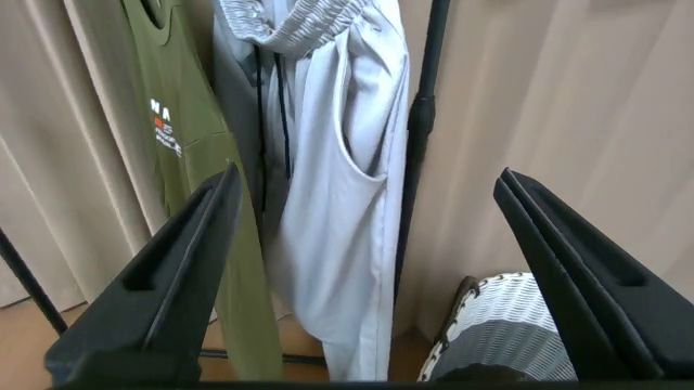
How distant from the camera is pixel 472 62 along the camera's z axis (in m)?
0.632

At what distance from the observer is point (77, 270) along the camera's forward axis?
972mm

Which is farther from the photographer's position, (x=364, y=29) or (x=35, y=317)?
(x=35, y=317)

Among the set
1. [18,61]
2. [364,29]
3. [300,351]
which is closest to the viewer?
[364,29]

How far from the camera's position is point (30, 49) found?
0.542 metres

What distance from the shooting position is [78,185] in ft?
2.359

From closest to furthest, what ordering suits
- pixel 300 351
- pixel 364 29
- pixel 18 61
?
pixel 364 29
pixel 18 61
pixel 300 351

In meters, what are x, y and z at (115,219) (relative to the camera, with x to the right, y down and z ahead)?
(-0.516, 0.058, 0.793)

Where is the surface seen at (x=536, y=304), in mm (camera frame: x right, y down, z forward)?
(415, 239, 748)

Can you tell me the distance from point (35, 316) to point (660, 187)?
1.600 meters

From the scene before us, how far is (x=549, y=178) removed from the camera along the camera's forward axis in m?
0.702

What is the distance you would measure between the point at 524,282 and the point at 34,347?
4.146ft

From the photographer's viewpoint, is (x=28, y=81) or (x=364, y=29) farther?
(x=28, y=81)

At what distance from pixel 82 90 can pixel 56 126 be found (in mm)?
97

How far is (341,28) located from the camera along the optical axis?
32.2cm

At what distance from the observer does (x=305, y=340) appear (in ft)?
3.298

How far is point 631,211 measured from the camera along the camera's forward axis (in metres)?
0.719

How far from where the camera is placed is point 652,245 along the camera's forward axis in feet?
2.515

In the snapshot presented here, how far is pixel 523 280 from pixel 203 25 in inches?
29.25

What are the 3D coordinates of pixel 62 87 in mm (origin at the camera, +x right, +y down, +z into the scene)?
(-474, -180, 589)

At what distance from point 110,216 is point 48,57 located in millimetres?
354

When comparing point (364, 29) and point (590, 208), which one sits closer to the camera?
point (364, 29)

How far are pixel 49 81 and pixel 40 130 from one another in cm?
10.7
